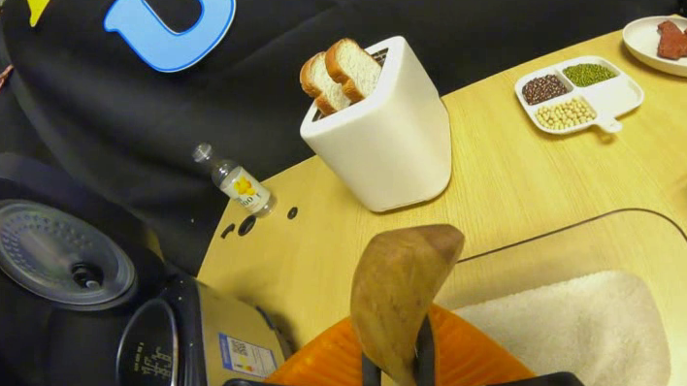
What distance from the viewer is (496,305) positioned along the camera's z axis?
0.213 m

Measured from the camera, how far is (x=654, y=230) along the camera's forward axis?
0.166m

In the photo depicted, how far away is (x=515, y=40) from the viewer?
0.500 metres

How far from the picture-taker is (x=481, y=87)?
1.577 feet

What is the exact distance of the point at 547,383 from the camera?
0.058 meters

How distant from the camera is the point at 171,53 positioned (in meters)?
0.573

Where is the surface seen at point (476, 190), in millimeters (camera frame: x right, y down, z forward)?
(159, -2, 349)

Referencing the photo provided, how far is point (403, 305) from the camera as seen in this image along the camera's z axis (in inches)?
3.81

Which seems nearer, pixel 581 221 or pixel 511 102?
pixel 581 221

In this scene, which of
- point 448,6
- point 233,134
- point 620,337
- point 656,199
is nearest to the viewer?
point 620,337

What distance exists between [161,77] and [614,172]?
2.878 ft

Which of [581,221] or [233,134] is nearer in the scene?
[581,221]

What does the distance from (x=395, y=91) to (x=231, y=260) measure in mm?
496

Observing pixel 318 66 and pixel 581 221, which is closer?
pixel 581 221

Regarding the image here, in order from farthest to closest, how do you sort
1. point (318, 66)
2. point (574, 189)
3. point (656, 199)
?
1. point (318, 66)
2. point (574, 189)
3. point (656, 199)

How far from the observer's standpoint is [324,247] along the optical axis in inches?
17.77

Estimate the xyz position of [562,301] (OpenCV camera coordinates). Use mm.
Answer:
(158, 97, 177)

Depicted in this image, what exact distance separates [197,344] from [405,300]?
0.198 m

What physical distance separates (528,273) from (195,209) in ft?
2.997

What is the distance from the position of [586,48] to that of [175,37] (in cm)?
84.5

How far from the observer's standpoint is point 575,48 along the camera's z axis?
1.242ft

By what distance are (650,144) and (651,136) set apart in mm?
16

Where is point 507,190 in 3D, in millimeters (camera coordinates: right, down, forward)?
(184, -1, 317)
